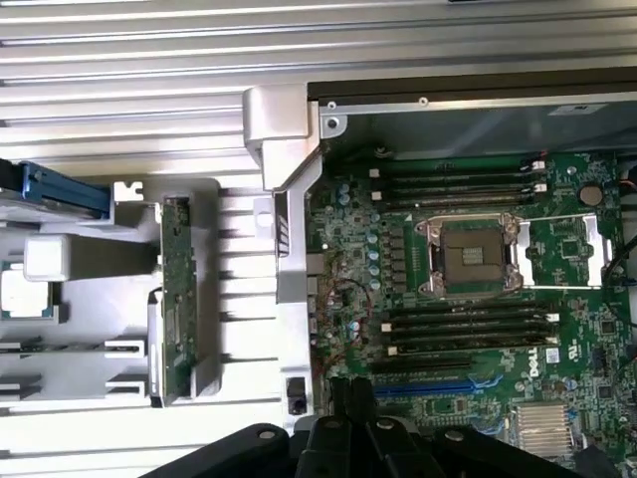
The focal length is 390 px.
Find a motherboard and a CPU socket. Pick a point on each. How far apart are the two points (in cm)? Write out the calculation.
Motherboard: pixel (461, 294), depth ≈ 35.7 cm
CPU socket: pixel (472, 246), depth ≈ 35.8 cm
Gap across the image ≈ 4.5 cm
Depth gap = 35.8 - 35.7 = 0.1 cm
Total distance = √(gap across the image² + depth gap²) = √(4.5² + 0.1²) = 4.5 cm
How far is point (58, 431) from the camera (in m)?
0.373
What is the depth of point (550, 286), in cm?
33.8
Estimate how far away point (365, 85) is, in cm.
21.2
